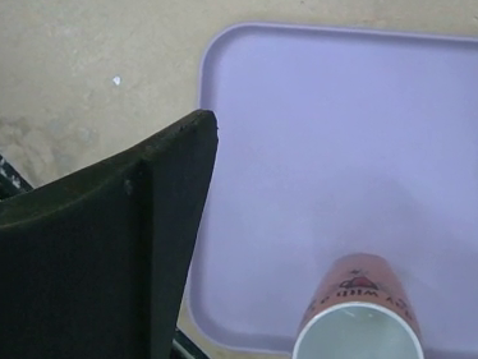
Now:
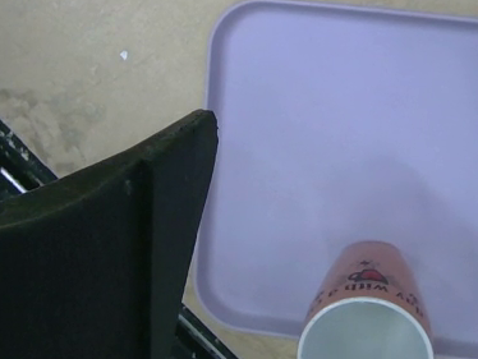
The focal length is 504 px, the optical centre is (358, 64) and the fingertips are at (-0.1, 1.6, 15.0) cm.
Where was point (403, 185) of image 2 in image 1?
[390, 198]
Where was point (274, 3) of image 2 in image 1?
[262, 26]
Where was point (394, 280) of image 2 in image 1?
[383, 286]
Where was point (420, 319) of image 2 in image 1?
[410, 322]
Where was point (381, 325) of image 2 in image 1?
[372, 329]
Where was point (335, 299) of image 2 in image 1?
[327, 305]
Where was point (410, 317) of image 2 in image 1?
[400, 320]
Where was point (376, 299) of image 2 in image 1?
[367, 303]
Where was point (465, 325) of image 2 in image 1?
[455, 332]
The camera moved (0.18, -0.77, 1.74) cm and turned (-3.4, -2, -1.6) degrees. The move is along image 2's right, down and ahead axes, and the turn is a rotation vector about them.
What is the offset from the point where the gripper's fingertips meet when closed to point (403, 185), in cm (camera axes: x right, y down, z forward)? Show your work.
Same point in image 1: (390, 198)
Lens distortion: small
With the camera's turn undone = (390, 198) rotated by (3.4, 2, 1.6) degrees = (404, 168)
Parallax in y = 168 - 185 = -17 px
Pixels from centre = 168 - 64 = 104 px
Depth = (focal length * move down - pixels from centre * move ahead) / parallax = (504 * (-0.77) - 104 * 1.74) / (-17) = (-388.08 - 180.96) / (-17) = -569.04 / (-17) = 33.5 cm
Right of the camera = (x - centre x) * depth / focal length = (403 - 358) * 33.5 / 504 = 3.0 cm
Down from the camera = (y - centre y) * depth / focal length = (185 - 64) * 33.5 / 504 = 8.0 cm
Offset = (right, down, depth) - fingertips = (3.0, 8.0, 33.5) - (-0.1, 1.6, 15.0) = (3.1, 6.4, 18.5) cm
Between the fingers? no
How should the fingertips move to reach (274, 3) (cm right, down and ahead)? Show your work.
Same point in image 1: (262, 26)
Lens distortion: small
With the camera's turn undone = (262, 26) rotated by (3.4, 2, 1.6) degrees = (281, -6)
Parallax in y = -6 - 3 = -9 px, too small to triangulate
Depth by eye: about 31.6 cm
Right of the camera = (x - centre x) * depth / focal length = (274 - 358) * 31.6 / 504 = -5.3 cm
Down from the camera = (y - centre y) * depth / focal length = (3 - 64) * 31.6 / 504 = -3.8 cm
Offset = (right, down, depth) - fingertips = (-5.3, -3.8, 31.6) - (-0.1, 1.6, 15.0) = (-5.2, -5.4, 16.6) cm
Between the fingers? no
